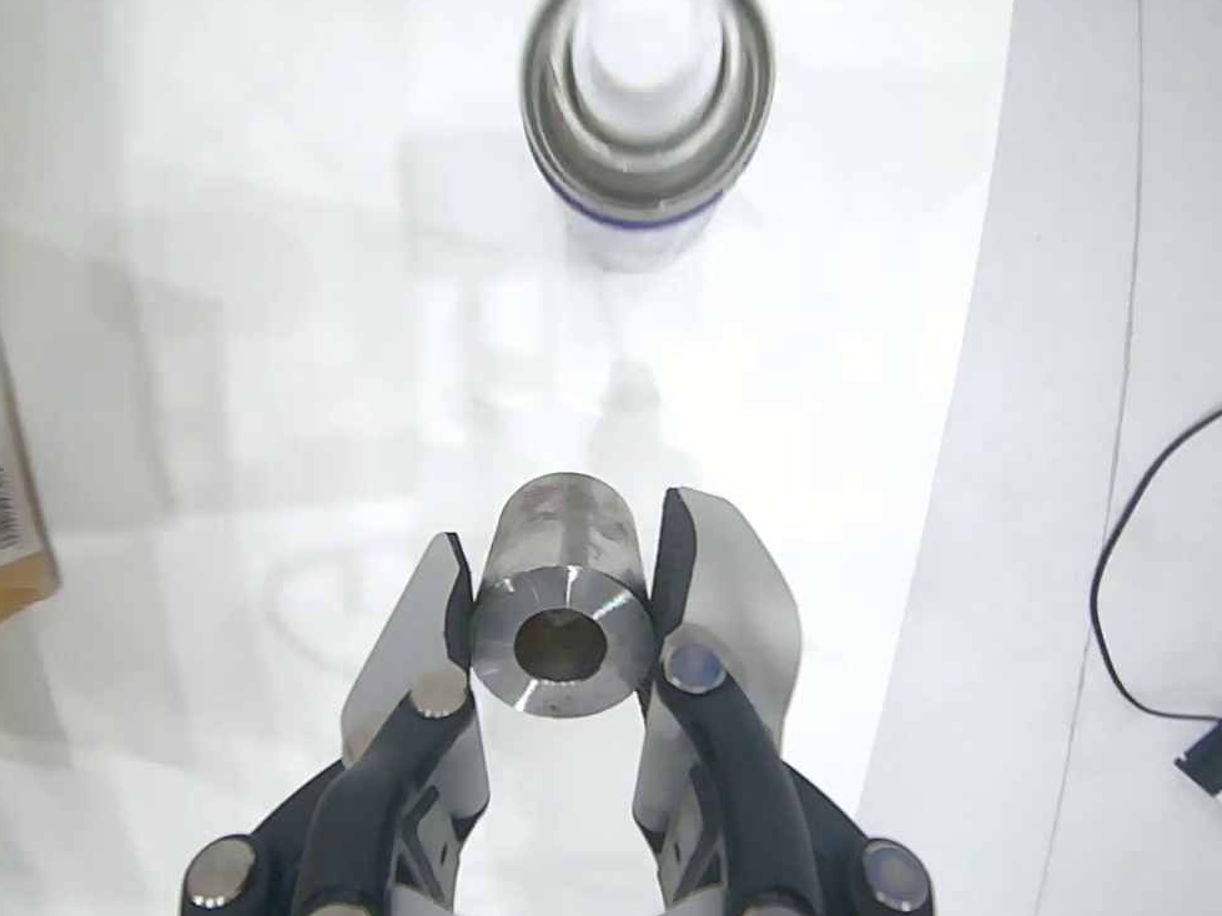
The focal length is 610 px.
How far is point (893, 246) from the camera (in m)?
0.190
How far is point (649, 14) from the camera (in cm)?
8.8
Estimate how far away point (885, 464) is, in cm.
21.3
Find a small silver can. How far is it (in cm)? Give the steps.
Pixel: (647, 146)
Endpoints: (525, 51), (766, 115)
Apparent size = √((766 − 525)² + (115 − 51)²) = 249 px
Physical size ≈ 4.2 cm
Depth = focal length × physical size / apparent size = 610 × 4.2 / 249 = 10.3 cm
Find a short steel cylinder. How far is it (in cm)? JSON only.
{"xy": [558, 640], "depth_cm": 11.2}
